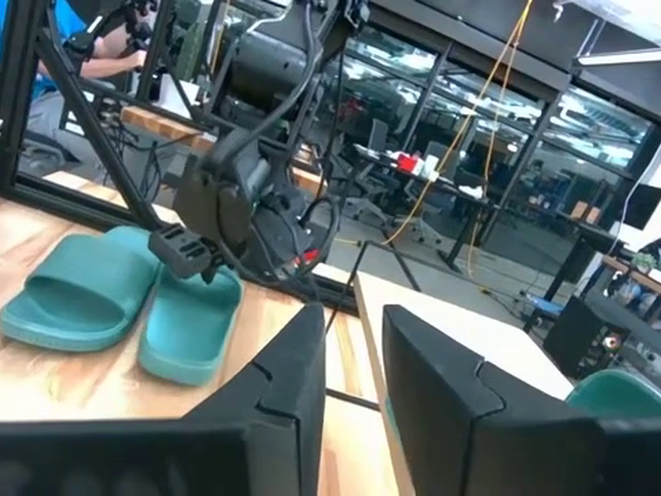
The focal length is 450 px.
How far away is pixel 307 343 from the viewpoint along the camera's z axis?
0.082 meters

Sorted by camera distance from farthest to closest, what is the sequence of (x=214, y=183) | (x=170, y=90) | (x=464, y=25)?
(x=464, y=25) → (x=170, y=90) → (x=214, y=183)

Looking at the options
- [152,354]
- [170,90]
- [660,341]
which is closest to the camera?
[152,354]

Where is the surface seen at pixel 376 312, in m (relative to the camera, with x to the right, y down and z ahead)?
(0.038, 0.052, 0.371)

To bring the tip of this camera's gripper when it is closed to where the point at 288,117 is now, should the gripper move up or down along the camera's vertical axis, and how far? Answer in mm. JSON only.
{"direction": "up", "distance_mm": 124}

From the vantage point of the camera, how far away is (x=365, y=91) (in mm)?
4618

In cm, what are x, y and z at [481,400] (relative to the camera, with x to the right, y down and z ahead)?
(2.1, 2.2, 6.4)

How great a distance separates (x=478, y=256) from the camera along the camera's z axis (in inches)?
190.44

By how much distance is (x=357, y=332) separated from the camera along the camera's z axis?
65.9cm

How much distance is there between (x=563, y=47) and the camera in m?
4.298

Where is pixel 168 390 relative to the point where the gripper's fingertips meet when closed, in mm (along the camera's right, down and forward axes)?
(-156, 112, 296)

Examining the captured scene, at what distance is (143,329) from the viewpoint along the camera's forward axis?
1.398 ft

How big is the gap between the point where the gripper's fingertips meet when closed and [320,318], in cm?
1.8

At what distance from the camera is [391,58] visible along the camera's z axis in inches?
177.76

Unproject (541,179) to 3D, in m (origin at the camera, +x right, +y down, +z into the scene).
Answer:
(2.174, -0.702, 4.642)

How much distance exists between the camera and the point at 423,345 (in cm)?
8.4

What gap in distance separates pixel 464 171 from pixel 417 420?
4.785 metres

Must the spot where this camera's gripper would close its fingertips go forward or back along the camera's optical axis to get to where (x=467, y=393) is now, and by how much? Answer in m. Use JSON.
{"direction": "back", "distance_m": 0.043}

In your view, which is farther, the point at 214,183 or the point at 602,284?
the point at 602,284

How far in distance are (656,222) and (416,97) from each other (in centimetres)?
238.8

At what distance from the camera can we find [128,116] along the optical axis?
60.44 inches

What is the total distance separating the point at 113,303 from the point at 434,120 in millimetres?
4566

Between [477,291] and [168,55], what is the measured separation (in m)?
3.278

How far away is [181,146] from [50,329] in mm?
1302

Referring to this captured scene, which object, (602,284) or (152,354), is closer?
(152,354)

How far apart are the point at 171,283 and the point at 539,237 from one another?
4845mm

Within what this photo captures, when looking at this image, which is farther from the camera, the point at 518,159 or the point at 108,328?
the point at 518,159
